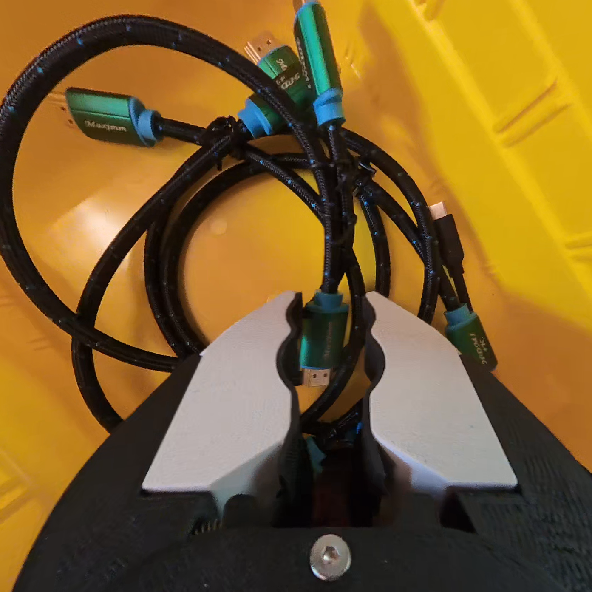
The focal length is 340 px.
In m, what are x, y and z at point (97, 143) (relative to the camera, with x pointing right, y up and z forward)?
(-0.084, 0.064, 0.165)

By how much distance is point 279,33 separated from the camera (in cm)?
16.3

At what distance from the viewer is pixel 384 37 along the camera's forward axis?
5.18 inches

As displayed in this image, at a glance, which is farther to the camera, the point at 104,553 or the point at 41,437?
the point at 41,437

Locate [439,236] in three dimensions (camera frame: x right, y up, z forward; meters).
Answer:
(0.068, 0.027, 0.155)

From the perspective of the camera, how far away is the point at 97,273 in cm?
14.1

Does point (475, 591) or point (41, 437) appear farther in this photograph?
point (41, 437)

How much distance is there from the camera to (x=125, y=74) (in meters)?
0.16

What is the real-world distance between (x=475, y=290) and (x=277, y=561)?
151 mm

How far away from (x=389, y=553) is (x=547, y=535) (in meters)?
0.03

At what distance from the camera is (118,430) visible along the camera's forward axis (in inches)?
3.00

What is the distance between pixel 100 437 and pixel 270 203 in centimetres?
12.6

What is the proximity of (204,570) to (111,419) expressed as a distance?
0.11m

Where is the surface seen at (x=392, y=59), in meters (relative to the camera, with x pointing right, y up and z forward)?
(0.038, 0.089, 0.134)

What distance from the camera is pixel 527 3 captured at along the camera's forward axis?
83 millimetres

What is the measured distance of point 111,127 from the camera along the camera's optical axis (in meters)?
0.15

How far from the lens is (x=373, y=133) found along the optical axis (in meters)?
0.16

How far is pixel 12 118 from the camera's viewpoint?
0.11 m

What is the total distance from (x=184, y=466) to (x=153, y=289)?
10.3 cm

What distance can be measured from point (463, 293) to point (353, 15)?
0.403 feet
